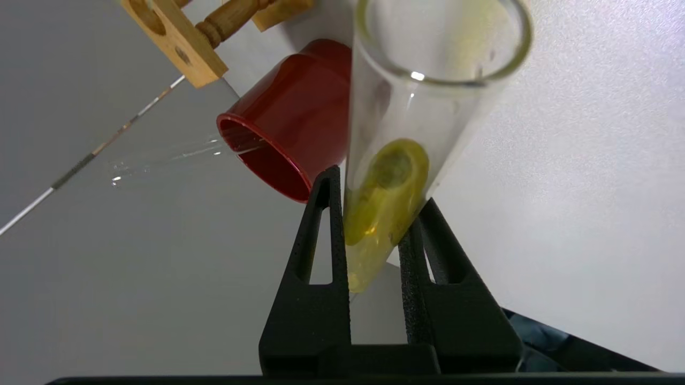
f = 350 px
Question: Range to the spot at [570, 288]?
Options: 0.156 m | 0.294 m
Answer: 0.294 m

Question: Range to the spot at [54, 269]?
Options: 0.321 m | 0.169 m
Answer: 0.321 m

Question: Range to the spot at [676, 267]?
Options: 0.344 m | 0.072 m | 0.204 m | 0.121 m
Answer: 0.204 m

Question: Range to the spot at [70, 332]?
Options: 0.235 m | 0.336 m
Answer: 0.336 m

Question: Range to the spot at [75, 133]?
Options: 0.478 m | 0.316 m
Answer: 0.316 m

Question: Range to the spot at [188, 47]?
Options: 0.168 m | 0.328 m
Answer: 0.168 m

